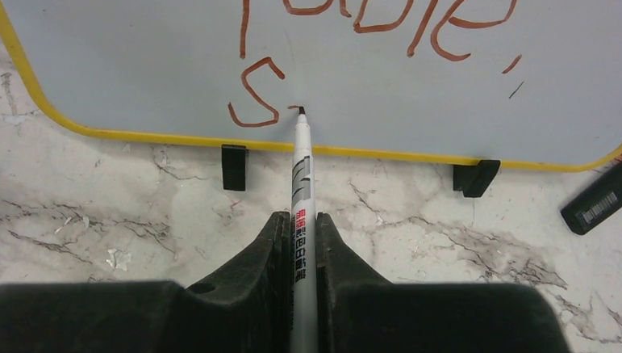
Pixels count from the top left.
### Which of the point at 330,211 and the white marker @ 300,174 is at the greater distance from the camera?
the point at 330,211

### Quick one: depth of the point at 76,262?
204 millimeters

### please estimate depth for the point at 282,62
166 millimeters

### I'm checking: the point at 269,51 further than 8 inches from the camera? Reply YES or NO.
NO

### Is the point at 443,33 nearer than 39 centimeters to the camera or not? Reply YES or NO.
YES

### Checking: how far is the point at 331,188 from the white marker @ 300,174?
82 millimeters

